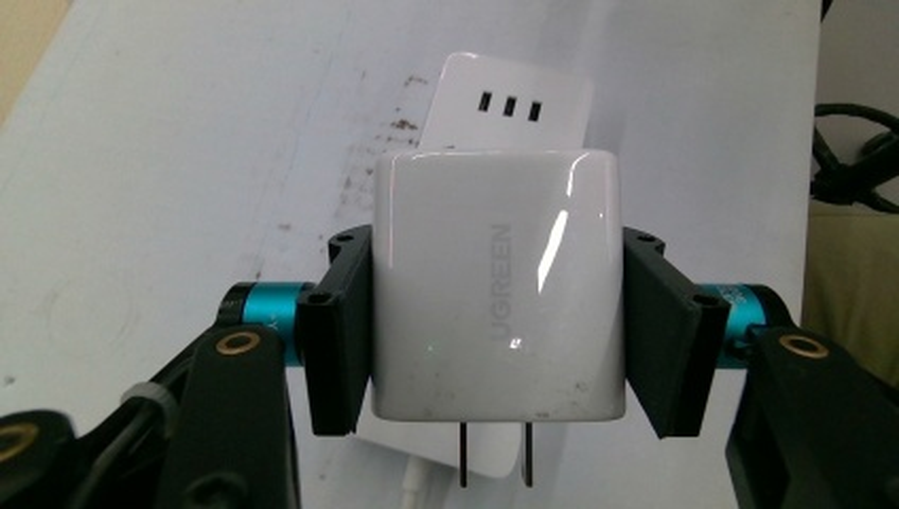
A grasp on the white charger block located at (497, 251) requires a jaw opening of about 49 millimetres.
From the lens, the white charger block located at (497, 251) is about 89 millimetres away.
A straight line from the white power strip located at (507, 104) to the white charger block located at (497, 251) would be 185 millimetres long.
